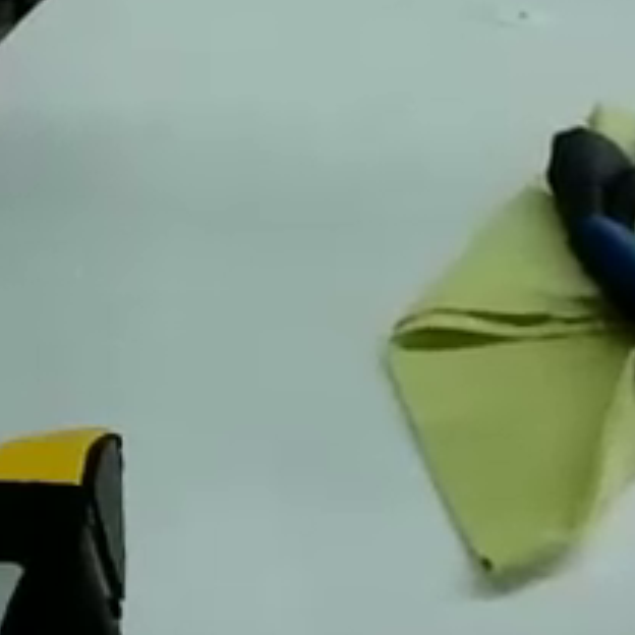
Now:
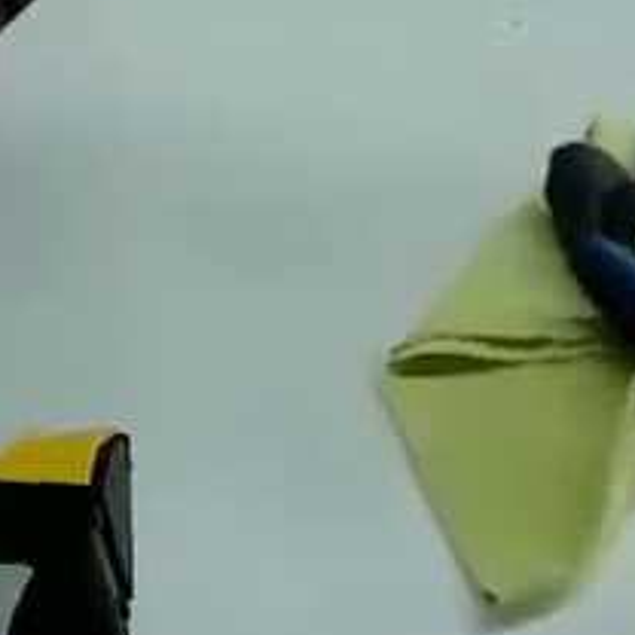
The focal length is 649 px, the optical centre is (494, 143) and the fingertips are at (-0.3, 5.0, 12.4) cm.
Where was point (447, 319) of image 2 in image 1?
[451, 295]
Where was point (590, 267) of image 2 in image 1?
[591, 247]
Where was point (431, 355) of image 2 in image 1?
[435, 329]
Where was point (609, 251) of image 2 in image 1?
[609, 232]
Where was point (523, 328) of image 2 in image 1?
[524, 305]
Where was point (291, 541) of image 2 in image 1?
[292, 511]
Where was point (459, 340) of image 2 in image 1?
[462, 315]
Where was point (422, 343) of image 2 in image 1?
[426, 317]
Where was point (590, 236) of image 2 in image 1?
[592, 217]
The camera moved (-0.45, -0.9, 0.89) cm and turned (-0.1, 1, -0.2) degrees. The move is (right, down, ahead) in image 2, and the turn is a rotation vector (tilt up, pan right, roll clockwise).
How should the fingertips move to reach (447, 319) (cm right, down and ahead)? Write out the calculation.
In image 1: (451, 295)
Lens distortion: small
With the camera's turn undone = (451, 295) rotated by (0.1, -1, 0.2) degrees = (439, 294)
Disparity in y = 294 - 319 = -25 px
Pixels from centre = 294 - 143 = 151 px
Depth = (focal length * move down - pixels from centre * move ahead) / disparity = (649 * (-0.9) - 151 * 0.89) / (-25) = (-584.1 - 134.39) / (-25) = -718.49 / (-25) = 28.7 cm
Right of the camera ~ -2.1 cm
Down from the camera ~ 8.0 cm
Offset = (right, down, depth) - fingertips = (-2.1, 8.0, 28.7) - (-0.3, 5.0, 12.4) = (-1.8, 3.0, 16.3) cm
Between the fingers? no
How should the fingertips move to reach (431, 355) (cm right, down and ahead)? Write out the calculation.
In image 1: (435, 329)
Lens distortion: too large to triangulate
Depth ~ 25.7 cm
Right of the camera ~ -2.6 cm
Down from the camera ~ 8.8 cm
Offset = (right, down, depth) - fingertips = (-2.6, 8.8, 25.7) - (-0.3, 5.0, 12.4) = (-2.3, 3.8, 13.3) cm
Between the fingers? no
